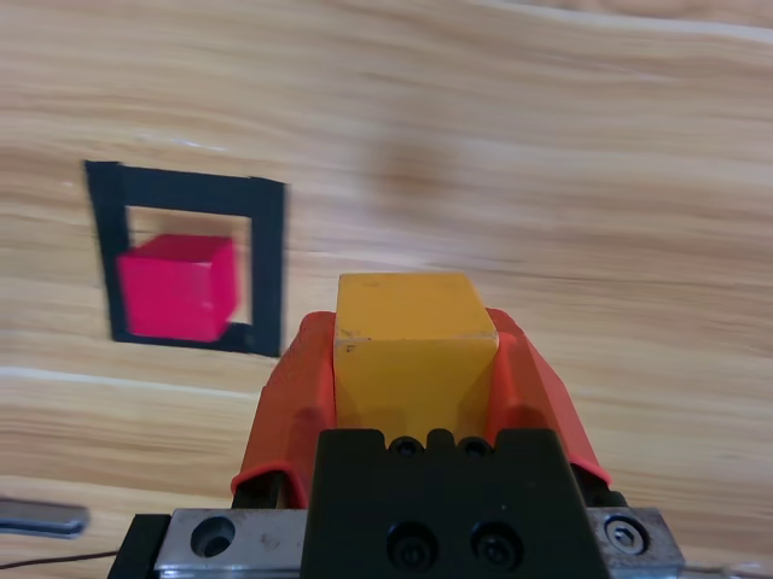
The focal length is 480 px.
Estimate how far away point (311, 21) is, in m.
0.204
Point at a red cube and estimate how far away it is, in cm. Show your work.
Pixel: (178, 278)
Endpoints: (122, 287), (236, 287)
Size in pixels = 236 - 122 = 114 px
Physical size ≈ 5.3 cm
Distance = focal length × physical size / size in pixels = 480 × 5.3 / 114 = 22.3 cm
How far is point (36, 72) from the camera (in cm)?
21.7
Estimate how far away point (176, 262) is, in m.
0.213
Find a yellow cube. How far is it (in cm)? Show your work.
Pixel: (417, 343)
Endpoints: (334, 359), (493, 357)
Size in pixels = √((493 - 334)² + (359 - 357)²) = 159 px
Physical size ≈ 3.9 cm
Distance = focal length × physical size / size in pixels = 480 × 3.9 / 159 = 11.8 cm
